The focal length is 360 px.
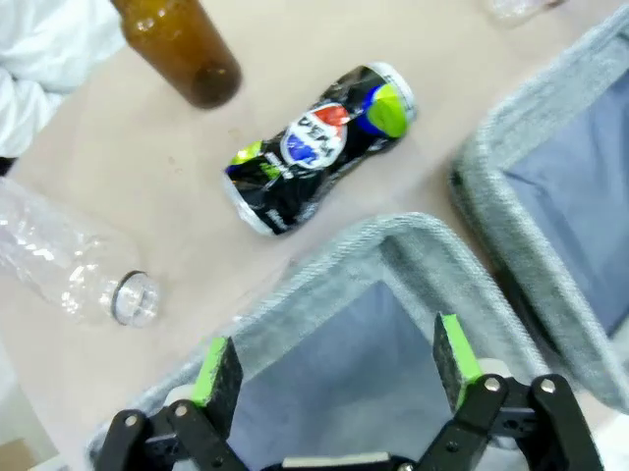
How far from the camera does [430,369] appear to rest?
236 mm

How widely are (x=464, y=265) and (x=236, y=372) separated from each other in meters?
0.119

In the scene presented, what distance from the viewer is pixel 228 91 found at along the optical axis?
266 mm

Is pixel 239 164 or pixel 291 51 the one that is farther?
pixel 291 51

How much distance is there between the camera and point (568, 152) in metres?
0.230

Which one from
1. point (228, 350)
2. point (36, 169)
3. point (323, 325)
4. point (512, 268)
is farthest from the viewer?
point (36, 169)

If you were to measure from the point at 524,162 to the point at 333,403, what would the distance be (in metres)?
0.230

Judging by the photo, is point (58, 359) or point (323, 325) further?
point (58, 359)

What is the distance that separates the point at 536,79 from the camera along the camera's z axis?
0.532 ft

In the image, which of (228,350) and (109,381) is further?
(109,381)

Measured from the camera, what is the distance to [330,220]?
0.259 m

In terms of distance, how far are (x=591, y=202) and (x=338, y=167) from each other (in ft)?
0.681

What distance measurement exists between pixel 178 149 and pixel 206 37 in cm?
10.6

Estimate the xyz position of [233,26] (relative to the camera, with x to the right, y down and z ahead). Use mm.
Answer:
(-76, -200, 286)

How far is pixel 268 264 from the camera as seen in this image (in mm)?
262

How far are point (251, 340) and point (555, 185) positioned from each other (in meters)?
0.259

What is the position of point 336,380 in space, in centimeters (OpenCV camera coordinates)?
(1.6, 10.0, 24.3)

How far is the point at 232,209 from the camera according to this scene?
0.883 feet

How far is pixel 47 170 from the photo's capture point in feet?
0.986

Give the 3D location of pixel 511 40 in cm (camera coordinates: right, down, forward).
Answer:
(17.8, -18.1, 25.1)

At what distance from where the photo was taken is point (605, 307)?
21.5 centimetres

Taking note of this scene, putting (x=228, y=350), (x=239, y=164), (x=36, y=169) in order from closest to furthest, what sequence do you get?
(x=228, y=350) → (x=239, y=164) → (x=36, y=169)

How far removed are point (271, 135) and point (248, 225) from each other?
2.85 inches
